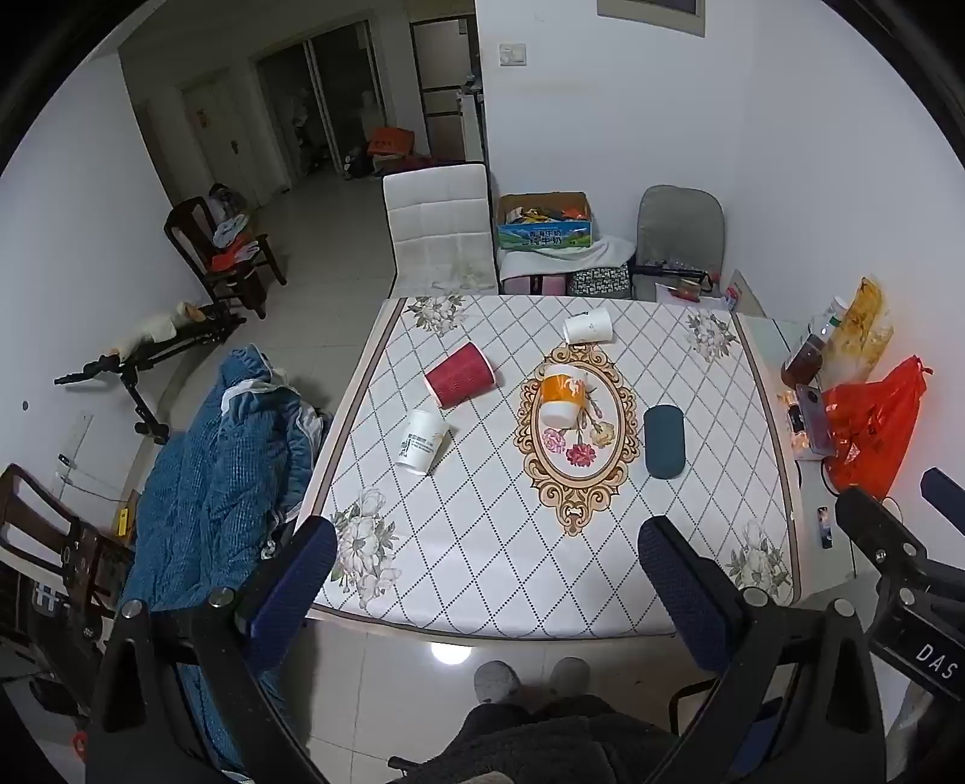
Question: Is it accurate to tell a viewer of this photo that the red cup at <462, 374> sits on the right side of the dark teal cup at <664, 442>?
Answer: no

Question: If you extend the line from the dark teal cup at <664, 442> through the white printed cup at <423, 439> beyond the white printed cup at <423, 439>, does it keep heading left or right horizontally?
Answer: left

